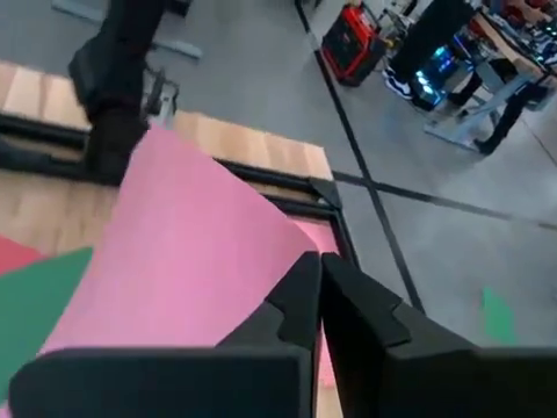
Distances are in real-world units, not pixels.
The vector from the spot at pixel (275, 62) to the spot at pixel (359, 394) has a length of 9 feet.
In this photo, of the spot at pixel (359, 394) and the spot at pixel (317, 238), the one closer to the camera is the spot at pixel (359, 394).
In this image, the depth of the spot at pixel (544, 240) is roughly 9 feet.
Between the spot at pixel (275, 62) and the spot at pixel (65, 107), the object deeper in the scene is the spot at pixel (275, 62).
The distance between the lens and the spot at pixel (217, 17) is 8 feet.
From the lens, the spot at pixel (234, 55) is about 8 feet away.
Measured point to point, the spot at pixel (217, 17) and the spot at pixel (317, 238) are 8 feet apart.
